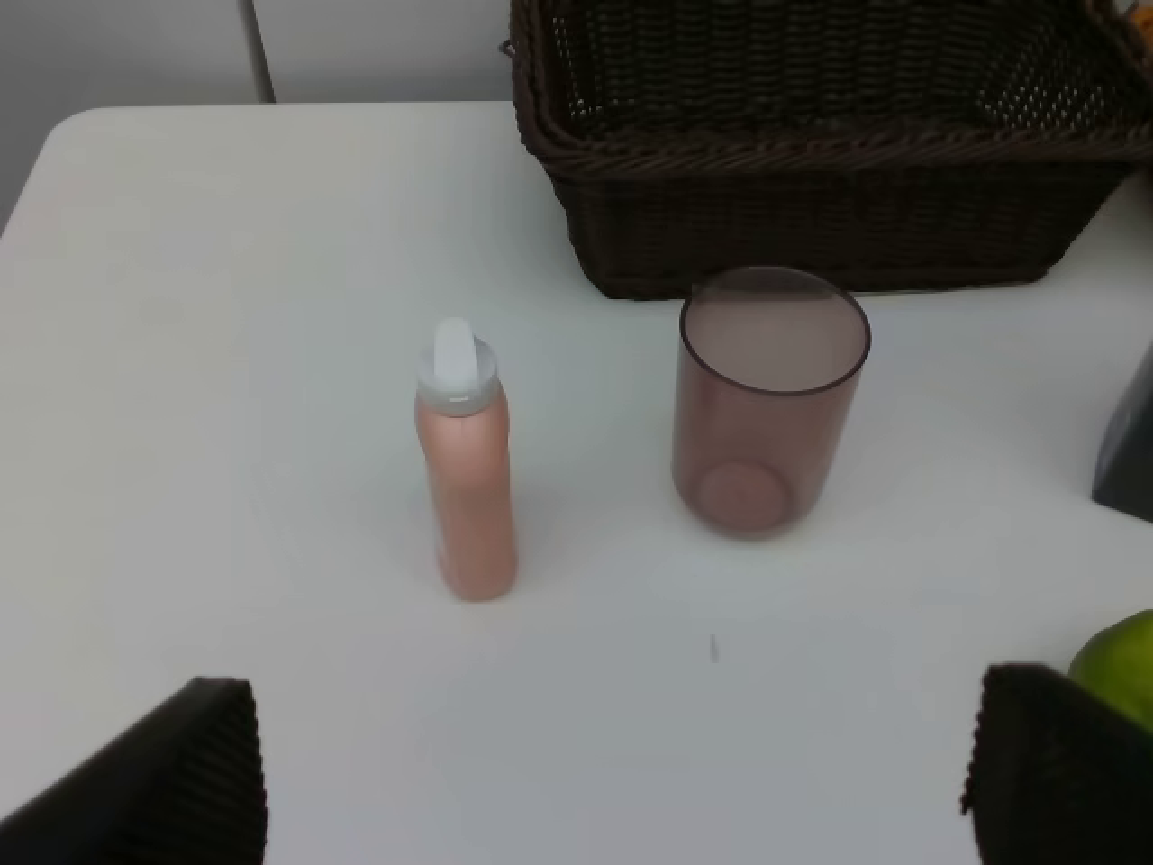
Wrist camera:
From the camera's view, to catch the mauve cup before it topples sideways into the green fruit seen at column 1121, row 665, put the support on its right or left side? right
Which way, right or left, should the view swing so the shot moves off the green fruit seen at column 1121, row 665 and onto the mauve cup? left
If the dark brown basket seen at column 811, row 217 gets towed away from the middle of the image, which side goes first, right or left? right
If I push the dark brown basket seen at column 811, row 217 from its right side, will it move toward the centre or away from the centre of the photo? toward the centre
